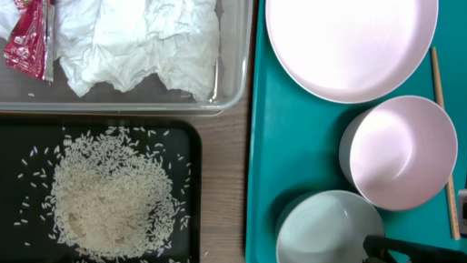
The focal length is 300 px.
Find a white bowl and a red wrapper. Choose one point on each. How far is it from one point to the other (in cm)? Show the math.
White bowl: at (351, 44), depth ≈ 32.6 cm
Red wrapper: at (28, 55), depth ≈ 25.0 cm
Gap in the image plane ≈ 31.2 cm
Depth gap = 32.6 - 25.0 = 7.6 cm
Straight-line distance = sqrt(gap in the image plane^2 + depth gap^2) = sqrt(31.2^2 + 7.6^2) = 32.1 cm
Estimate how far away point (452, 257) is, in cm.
24.5
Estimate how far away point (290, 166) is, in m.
0.34
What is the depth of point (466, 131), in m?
0.36
